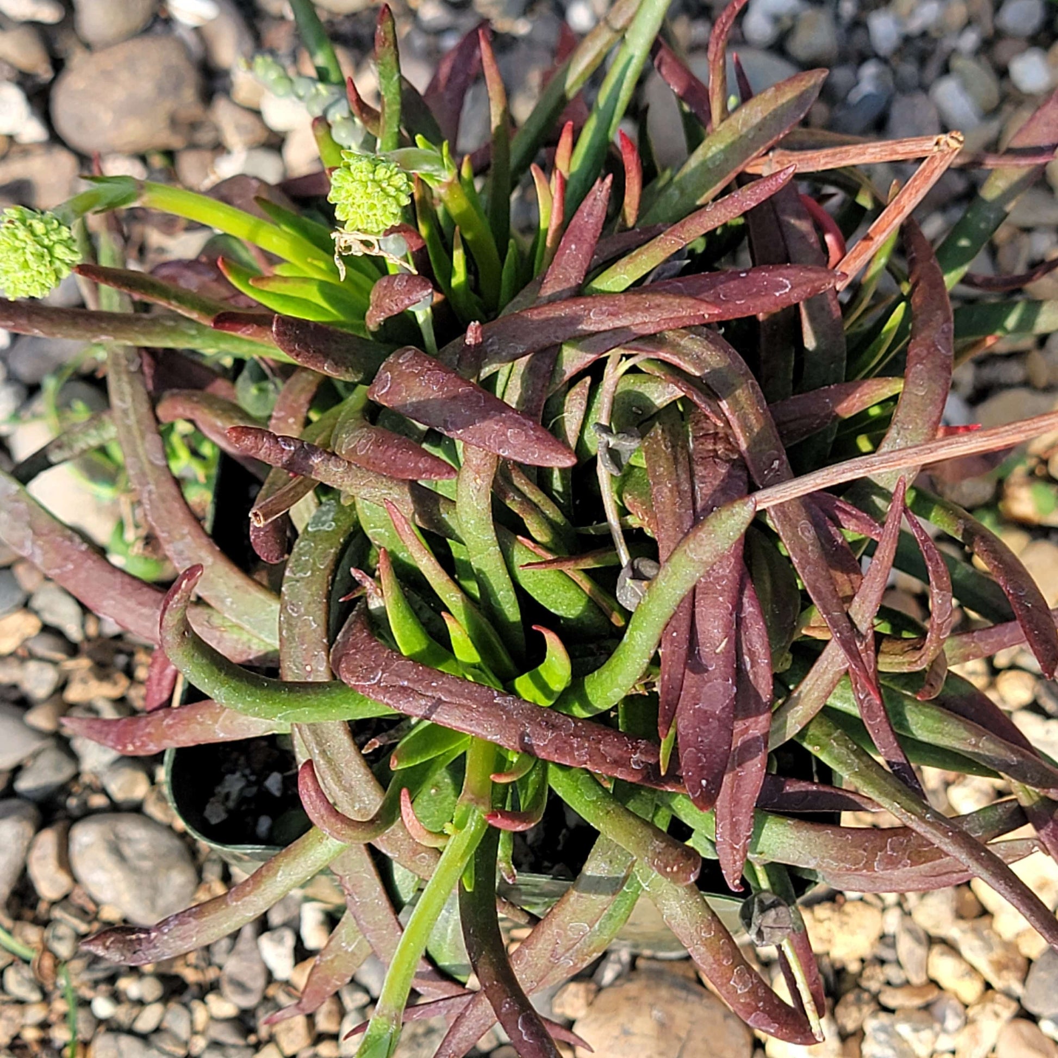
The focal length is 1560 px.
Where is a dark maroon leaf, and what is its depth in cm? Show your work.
Position in the image: (711, 624)
Opposite edges: (705, 808), (717, 428)
Apparent size = sqrt((717 - 705)^2 + (808 - 428)^2) = 380 px
True size ≈ 7.6 cm
Distance = focal length * true size / apparent size = 1560 * 7.6 / 380 = 31.2 cm
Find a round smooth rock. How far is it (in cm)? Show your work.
Position in the image: (129, 98)
Opposite edges: (52, 114), (198, 85)
Apparent size = sqrt((198 - 52)^2 + (114 - 85)^2) = 149 px
True size ≈ 4.6 cm
Distance = focal length * true size / apparent size = 1560 * 4.6 / 149 = 48.2 cm
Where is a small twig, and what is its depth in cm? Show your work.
Position in the image: (901, 205)
Opposite edges: (837, 286), (960, 132)
Apparent size = sqrt((960 - 837)^2 + (286 - 132)^2) = 197 px
True size ≈ 4.0 cm
Distance = focal length * true size / apparent size = 1560 * 4.0 / 197 = 31.7 cm
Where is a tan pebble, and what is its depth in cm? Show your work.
Position in the image: (844, 930)
Opposite edges: (805, 923), (881, 933)
Apparent size = sqrt((881 - 805)^2 + (933 - 923)^2) = 77 px
True size ≈ 2.1 cm
Distance = focal length * true size / apparent size = 1560 * 2.1 / 77 = 42.5 cm
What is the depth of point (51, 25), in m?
0.492
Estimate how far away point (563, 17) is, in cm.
50.4
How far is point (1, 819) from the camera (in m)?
0.436
